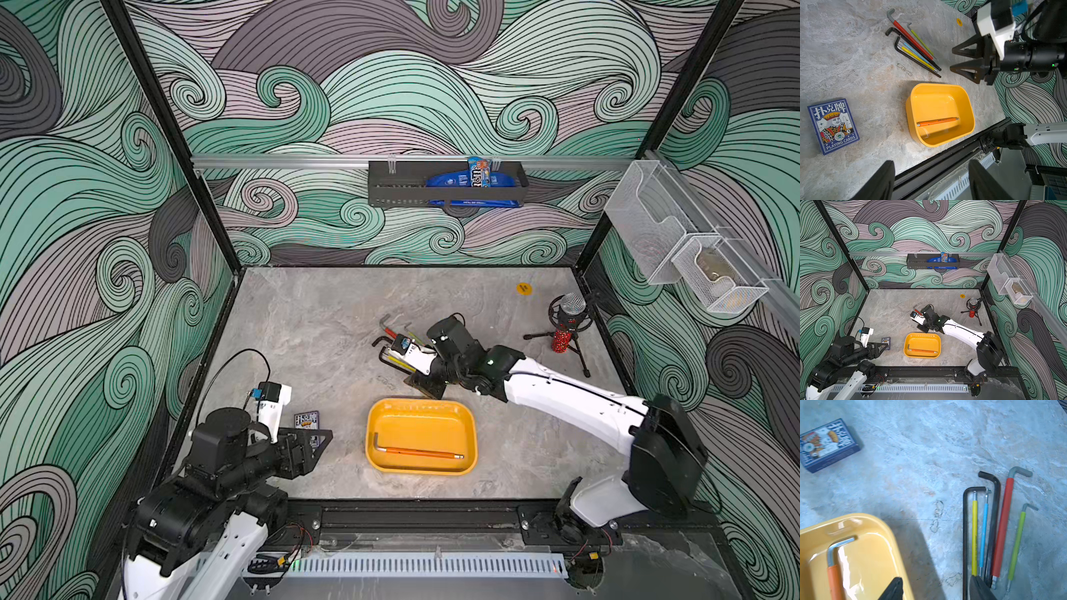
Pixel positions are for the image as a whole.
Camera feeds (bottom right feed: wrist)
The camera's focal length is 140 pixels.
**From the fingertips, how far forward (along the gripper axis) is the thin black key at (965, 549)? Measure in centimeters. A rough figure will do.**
Approximately 12 cm.

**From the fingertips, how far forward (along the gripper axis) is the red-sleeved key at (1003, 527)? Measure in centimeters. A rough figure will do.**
Approximately 15 cm.

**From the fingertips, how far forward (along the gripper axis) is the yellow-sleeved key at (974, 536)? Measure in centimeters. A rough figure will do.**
Approximately 14 cm.

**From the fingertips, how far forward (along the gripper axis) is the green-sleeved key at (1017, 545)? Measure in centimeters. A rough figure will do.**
Approximately 13 cm.

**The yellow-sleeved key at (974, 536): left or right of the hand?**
Right.

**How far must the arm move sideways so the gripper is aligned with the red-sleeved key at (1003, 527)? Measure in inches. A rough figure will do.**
5 in to the right.

